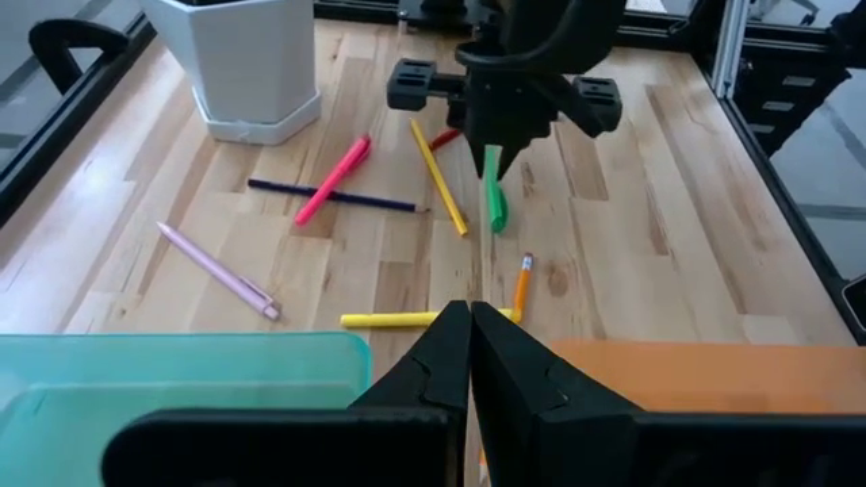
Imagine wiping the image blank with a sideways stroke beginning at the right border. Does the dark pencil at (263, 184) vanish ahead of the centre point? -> No.
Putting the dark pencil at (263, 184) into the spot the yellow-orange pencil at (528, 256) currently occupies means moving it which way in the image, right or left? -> Right.
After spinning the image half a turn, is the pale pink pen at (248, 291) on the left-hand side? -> No.
